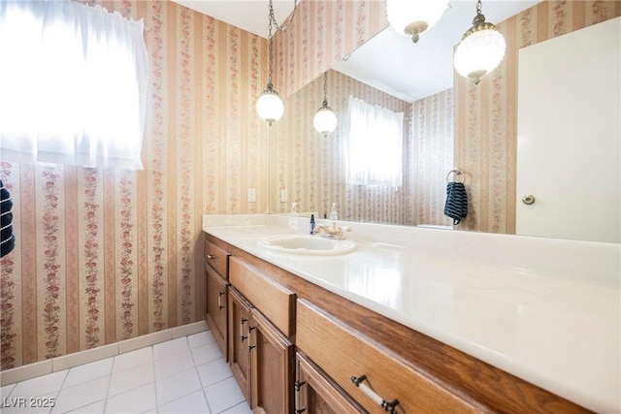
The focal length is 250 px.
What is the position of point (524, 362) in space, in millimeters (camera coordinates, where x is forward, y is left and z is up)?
(307, -265, -192)

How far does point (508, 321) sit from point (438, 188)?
2.26 feet

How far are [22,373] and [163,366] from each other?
2.37ft

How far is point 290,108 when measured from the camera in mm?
2004

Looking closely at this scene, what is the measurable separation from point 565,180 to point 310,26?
1.72 m

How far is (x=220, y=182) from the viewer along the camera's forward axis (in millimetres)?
1997

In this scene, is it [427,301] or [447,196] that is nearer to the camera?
[427,301]

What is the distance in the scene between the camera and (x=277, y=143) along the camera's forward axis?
214cm

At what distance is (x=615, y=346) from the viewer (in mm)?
340

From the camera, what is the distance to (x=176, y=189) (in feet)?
5.98

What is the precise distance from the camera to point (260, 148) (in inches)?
85.8

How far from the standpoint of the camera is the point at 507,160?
0.81 metres

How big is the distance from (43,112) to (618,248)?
2.43 metres

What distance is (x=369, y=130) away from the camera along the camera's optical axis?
1395 mm

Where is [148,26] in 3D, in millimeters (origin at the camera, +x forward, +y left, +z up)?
(1708, 1113, 1243)

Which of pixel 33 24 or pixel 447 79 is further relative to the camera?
pixel 33 24

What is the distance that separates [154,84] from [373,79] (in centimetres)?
149

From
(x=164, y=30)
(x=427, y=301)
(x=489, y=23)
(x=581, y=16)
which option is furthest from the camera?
(x=164, y=30)

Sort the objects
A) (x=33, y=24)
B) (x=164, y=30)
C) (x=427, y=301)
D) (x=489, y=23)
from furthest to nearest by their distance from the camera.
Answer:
1. (x=164, y=30)
2. (x=33, y=24)
3. (x=489, y=23)
4. (x=427, y=301)

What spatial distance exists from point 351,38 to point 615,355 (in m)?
1.60

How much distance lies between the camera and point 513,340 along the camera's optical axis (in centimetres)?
35

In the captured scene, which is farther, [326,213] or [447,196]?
[326,213]

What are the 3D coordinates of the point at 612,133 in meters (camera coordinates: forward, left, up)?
(0.64, -0.78, 0.19)
